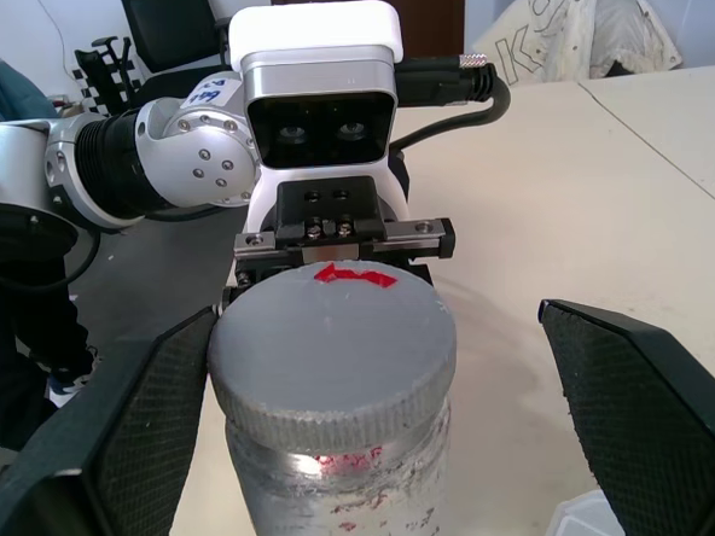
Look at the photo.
### Pixel 298,361 and pixel 394,242: which is further from the camera? Answer in a sentence.
Comparing how far pixel 298,361 and pixel 394,242 are from the camera, the farther is pixel 394,242.

### How much farther off is pixel 669,168 than pixel 180,169? Answer in a sentence.
The extra depth of pixel 669,168 over pixel 180,169 is 20 cm.

### What's the as-the-crow-flies distance from pixel 663,182 to pixel 298,361? Answer in a sentence.
Between pixel 663,182 and pixel 298,361, the distance is 44 cm.

### As seen in the photo, which lies farther from the camera: pixel 422,244 or pixel 384,446? Answer in a sentence.
Between pixel 384,446 and pixel 422,244, the one that lies farther from the camera is pixel 422,244.

### Tell me how far into the scene pixel 663,182 sits, measured from the camera. Answer in a sentence.
Pixel 663,182 is at a depth of 42 cm.

